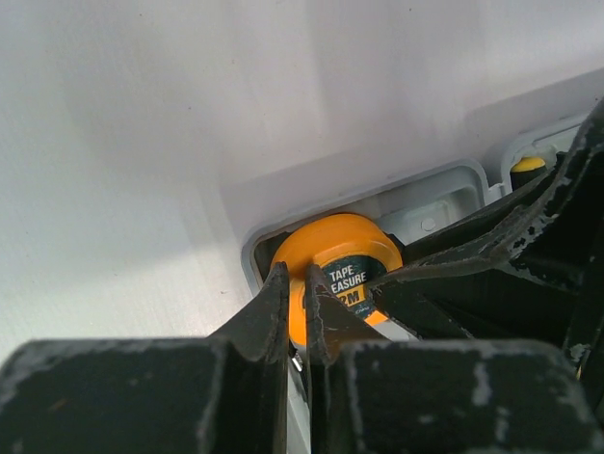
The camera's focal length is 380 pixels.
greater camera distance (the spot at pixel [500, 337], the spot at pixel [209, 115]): The spot at pixel [209, 115].
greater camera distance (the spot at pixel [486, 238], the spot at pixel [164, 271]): The spot at pixel [164, 271].
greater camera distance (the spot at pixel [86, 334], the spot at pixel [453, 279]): The spot at pixel [86, 334].
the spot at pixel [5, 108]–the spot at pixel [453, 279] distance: 0.17 m.
